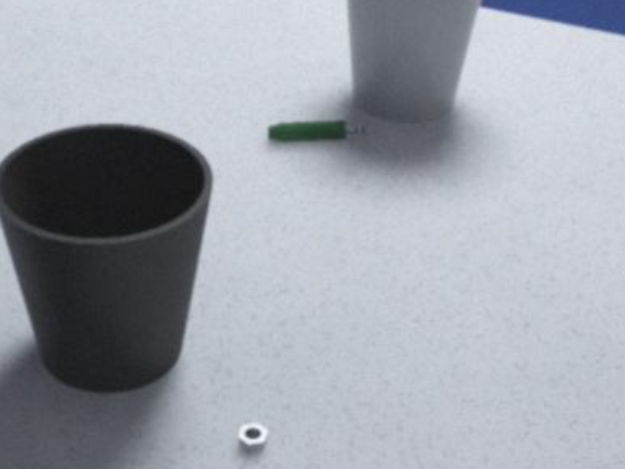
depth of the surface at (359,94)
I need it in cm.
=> About 69.5 centimeters
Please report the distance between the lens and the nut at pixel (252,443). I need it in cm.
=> About 48.8 centimeters
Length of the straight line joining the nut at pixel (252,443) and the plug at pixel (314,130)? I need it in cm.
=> About 22.0 centimeters
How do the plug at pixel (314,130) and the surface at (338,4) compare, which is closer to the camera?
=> The plug at pixel (314,130)
